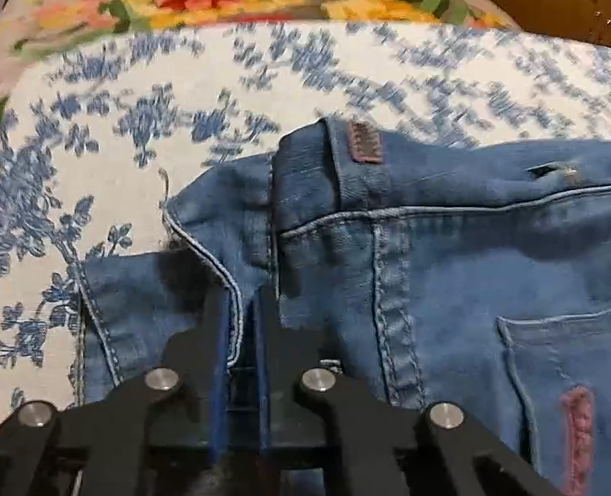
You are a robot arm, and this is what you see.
Operator: Depth-wise, which is further back, point (392, 395) or point (237, 86)? Format: JSON
Robot: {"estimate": "point (237, 86)"}
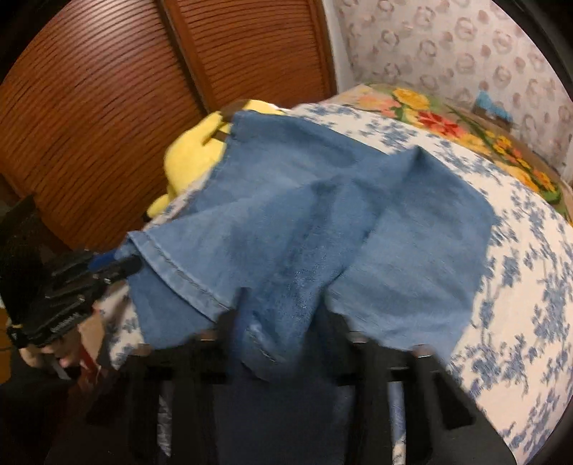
Operator: Depth-wise, which is further back, point (225, 265) or point (302, 168)? Format: JSON
Robot: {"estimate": "point (302, 168)"}
